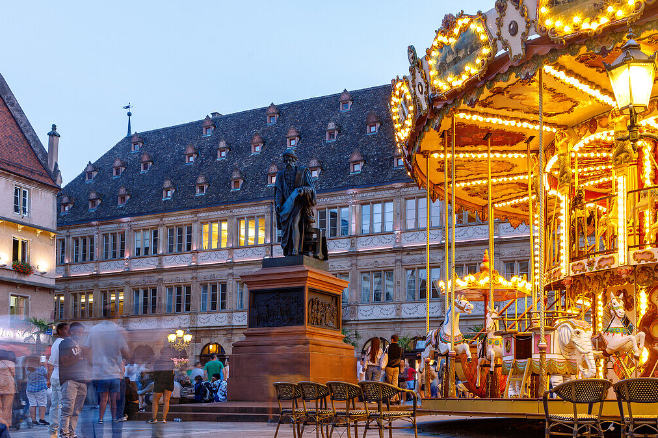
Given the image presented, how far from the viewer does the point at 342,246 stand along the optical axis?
144ft

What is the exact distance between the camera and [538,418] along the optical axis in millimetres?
10859

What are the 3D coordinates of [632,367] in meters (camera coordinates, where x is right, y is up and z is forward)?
(4.73, -2.32, 13.58)

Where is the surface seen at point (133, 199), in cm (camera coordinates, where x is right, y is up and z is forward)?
(-1149, 113, 5125)

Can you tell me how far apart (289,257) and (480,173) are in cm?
527

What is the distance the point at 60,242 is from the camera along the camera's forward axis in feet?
175

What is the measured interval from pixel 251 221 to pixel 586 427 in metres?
38.3

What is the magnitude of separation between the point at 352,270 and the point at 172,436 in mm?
31611

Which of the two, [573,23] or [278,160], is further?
[278,160]

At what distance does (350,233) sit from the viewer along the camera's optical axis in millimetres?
43529

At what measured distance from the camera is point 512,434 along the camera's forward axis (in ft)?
40.5

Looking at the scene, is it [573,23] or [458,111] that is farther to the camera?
[458,111]

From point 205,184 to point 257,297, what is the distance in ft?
106

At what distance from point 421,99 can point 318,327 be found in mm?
4939

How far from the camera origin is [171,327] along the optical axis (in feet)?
34.1

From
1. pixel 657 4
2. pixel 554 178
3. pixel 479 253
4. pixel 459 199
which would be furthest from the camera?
pixel 479 253

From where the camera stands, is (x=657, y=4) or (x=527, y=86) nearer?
(x=657, y=4)

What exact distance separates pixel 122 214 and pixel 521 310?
24331mm

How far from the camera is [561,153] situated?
638 inches

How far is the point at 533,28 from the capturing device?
459 inches

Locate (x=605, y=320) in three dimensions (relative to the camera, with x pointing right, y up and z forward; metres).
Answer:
(4.47, -1.65, 14.10)

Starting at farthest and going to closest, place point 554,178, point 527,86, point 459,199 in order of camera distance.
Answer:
point 459,199, point 554,178, point 527,86

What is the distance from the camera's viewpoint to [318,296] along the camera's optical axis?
16.9 meters
